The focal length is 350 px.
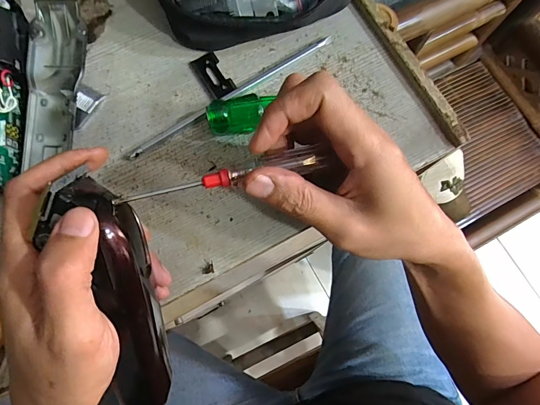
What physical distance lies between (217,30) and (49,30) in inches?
5.21

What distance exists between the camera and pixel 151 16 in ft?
0.988

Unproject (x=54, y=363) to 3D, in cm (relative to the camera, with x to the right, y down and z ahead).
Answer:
(-10.3, 7.7, 16.7)

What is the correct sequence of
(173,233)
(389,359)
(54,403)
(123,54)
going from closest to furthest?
(54,403), (173,233), (123,54), (389,359)

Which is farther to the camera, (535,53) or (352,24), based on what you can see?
(535,53)

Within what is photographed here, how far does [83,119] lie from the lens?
277 millimetres

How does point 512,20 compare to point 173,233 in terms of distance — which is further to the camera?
point 512,20

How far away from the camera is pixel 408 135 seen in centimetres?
28.2

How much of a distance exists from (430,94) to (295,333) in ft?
2.672

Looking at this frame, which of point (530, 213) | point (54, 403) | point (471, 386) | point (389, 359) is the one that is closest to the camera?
point (54, 403)

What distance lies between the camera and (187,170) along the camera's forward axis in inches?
10.67

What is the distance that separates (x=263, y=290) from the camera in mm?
1135

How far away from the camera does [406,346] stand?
526 mm

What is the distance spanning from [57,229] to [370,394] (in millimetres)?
472

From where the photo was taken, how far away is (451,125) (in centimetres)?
27.7

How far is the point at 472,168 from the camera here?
0.955 metres

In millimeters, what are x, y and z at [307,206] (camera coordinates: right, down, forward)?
(21, 2, 201)

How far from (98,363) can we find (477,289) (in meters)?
0.259

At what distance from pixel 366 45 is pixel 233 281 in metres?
0.361

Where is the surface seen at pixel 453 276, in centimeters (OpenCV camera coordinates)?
(13.1, 5.3, 25.2)

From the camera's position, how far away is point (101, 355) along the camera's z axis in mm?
178

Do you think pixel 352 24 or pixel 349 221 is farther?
pixel 352 24

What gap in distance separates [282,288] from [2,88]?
1000 mm
